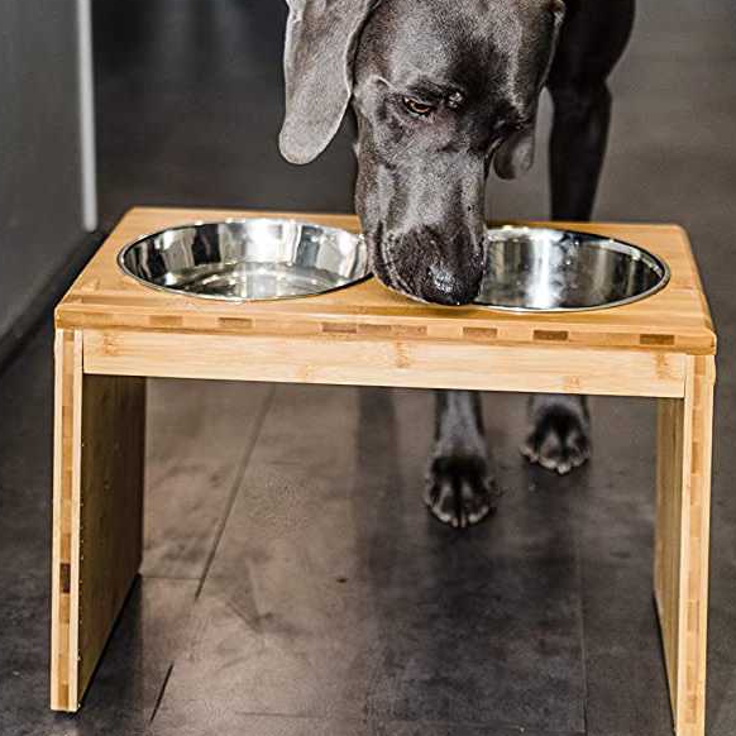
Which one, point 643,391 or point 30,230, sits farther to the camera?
point 30,230

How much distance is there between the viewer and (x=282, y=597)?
2.01 meters

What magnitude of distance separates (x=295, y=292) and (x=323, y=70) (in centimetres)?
31

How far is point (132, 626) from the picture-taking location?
6.37ft

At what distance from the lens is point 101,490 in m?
1.81

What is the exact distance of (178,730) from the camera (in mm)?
1731

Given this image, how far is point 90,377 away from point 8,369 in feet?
3.45

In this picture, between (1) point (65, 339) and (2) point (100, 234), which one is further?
(2) point (100, 234)

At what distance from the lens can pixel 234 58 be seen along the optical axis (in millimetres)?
5125

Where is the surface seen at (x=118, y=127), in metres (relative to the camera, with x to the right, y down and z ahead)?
(-0.61, -0.59, 4.33)

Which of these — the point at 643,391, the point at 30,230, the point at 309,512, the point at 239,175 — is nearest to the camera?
the point at 643,391

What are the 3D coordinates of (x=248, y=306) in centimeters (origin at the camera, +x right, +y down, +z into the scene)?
(-11, -6, 165)

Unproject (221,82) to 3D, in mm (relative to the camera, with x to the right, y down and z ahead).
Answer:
(-398, -778, 4826)

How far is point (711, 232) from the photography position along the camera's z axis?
351 centimetres

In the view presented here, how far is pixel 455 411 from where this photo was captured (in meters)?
2.26

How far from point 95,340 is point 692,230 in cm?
209

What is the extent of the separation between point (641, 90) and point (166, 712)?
3.29 m

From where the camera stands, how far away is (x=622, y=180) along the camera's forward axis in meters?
3.86

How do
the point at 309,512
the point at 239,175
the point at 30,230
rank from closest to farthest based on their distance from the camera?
the point at 309,512 → the point at 30,230 → the point at 239,175

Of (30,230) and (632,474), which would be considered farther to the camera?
(30,230)

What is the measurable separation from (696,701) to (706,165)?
2.48 meters

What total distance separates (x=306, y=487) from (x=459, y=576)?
327 millimetres

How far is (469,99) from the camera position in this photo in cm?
169
